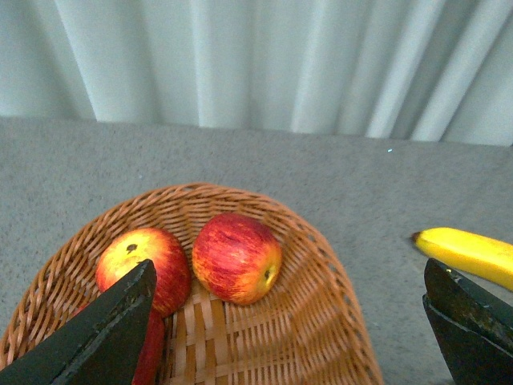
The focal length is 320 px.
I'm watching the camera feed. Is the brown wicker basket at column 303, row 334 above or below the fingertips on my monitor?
In the image, the brown wicker basket at column 303, row 334 is below the fingertips.
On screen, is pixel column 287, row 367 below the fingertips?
Yes.
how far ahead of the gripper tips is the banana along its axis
About 16.3 centimetres along the axis.
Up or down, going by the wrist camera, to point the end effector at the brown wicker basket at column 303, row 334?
Move the hand down.
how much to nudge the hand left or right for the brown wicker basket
Roughly 2.9 centimetres right.
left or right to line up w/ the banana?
Right, no doubt.
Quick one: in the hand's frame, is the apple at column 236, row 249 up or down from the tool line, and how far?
Move 8.6 centimetres down.
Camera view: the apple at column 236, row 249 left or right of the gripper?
That's left.
